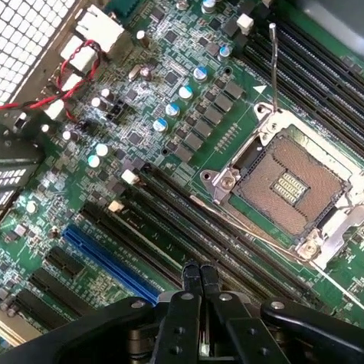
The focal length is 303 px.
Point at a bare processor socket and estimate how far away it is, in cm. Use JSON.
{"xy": [293, 184], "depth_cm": 19.9}
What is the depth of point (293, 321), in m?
0.094
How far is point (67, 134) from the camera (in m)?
0.195
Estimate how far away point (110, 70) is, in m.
0.201
